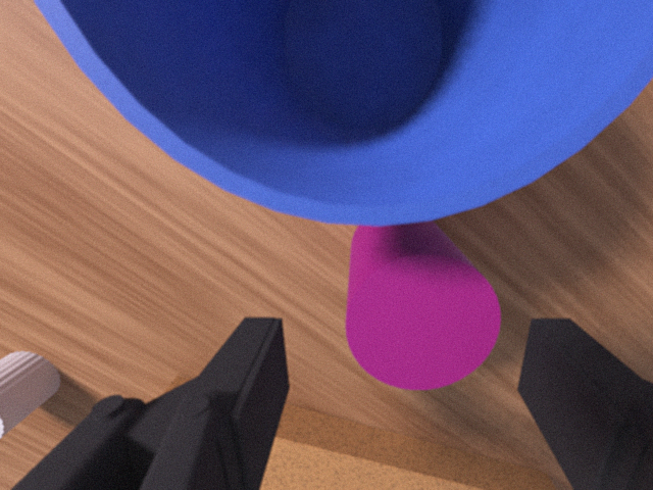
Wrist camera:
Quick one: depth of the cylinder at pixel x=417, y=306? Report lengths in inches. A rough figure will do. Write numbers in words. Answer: Three inches.
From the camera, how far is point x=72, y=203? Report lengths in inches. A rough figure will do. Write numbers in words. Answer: Six inches.
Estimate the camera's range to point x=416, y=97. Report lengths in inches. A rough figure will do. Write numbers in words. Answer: Five inches.
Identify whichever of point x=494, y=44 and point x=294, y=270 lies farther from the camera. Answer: Point x=294, y=270.
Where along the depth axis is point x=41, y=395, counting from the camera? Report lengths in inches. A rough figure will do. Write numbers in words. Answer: Seven inches.
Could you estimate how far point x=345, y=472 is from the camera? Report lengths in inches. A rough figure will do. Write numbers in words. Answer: Six inches.
